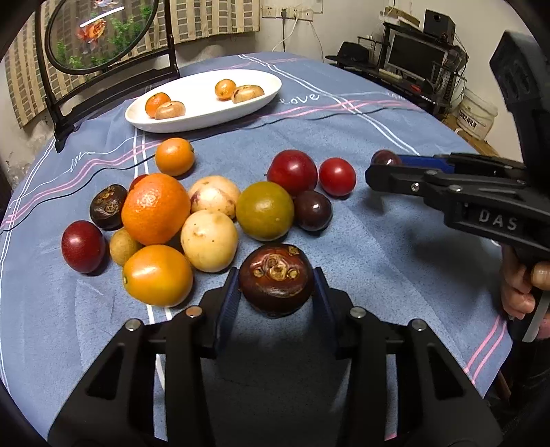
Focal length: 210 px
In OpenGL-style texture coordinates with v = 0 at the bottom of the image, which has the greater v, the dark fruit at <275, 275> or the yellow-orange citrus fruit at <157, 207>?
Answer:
the yellow-orange citrus fruit
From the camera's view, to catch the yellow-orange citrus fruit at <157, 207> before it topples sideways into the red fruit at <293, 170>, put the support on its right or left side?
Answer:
right
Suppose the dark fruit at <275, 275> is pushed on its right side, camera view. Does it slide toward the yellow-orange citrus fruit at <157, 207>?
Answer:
yes
